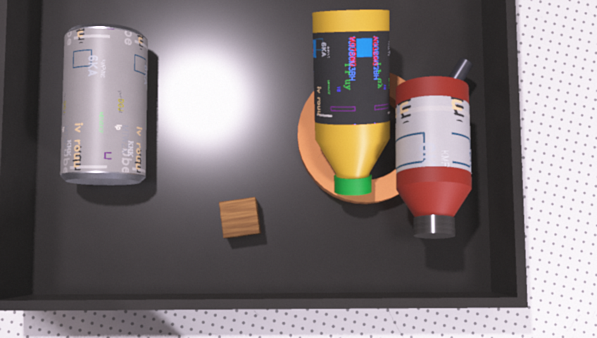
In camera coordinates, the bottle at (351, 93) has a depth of 0.532 m.
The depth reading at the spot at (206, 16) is 0.629 m.
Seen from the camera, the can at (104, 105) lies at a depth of 0.554 m.
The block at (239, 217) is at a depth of 0.581 m.
